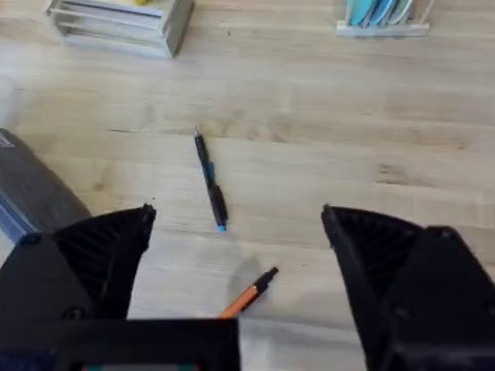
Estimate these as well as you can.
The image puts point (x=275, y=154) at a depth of 20.1 in.
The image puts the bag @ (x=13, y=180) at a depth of 17.4 in.
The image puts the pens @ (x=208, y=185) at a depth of 19.5 in.
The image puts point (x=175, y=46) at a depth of 22.1 in.
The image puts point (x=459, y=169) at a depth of 19.3 in.
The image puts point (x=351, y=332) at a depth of 17.5 in.
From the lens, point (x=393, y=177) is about 19.4 in away.
